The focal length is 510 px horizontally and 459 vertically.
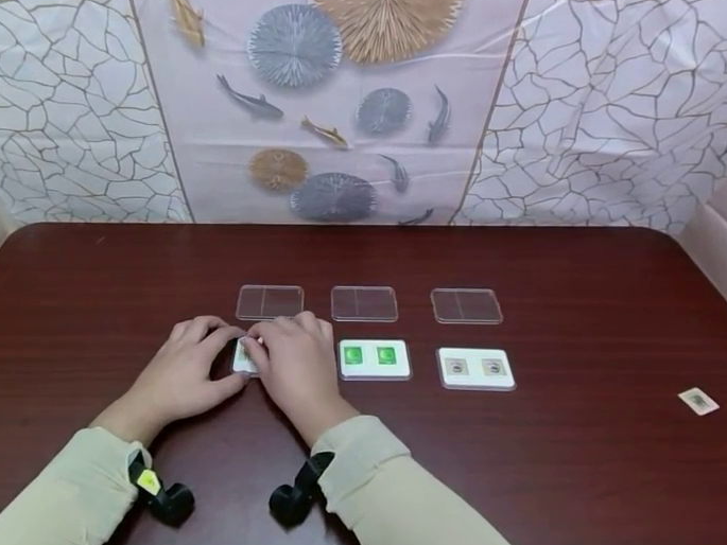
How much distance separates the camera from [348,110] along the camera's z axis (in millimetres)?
587

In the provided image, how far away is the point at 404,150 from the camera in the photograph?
642 millimetres

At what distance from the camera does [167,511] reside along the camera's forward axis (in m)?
0.448

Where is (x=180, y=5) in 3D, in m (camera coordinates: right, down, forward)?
(-0.181, -0.295, 0.476)

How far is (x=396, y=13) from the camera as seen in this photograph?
1.637 feet

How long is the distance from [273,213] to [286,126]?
0.596 ft

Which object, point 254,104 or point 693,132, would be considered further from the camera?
point 693,132

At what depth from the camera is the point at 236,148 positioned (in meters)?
0.635

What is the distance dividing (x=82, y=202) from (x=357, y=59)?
46.8 centimetres

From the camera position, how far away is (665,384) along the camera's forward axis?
617 mm

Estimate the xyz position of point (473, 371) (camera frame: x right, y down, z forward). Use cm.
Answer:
(12.2, 12.2, 60.0)

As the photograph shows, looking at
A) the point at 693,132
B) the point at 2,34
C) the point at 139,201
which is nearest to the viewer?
the point at 2,34

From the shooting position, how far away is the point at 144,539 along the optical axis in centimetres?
45.1

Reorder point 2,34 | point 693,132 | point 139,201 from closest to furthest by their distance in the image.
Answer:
point 2,34
point 693,132
point 139,201

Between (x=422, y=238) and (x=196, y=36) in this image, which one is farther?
(x=422, y=238)

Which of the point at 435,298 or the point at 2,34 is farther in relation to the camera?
the point at 435,298

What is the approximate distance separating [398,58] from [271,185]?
25.6 cm

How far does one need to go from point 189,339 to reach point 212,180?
0.259 m

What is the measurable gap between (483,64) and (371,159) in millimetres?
179

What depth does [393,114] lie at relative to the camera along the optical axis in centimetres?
59.9

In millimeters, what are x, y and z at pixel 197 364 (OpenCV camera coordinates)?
(-173, 106, 529)

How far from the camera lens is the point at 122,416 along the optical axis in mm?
475

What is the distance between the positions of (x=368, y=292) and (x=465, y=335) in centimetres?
13.5
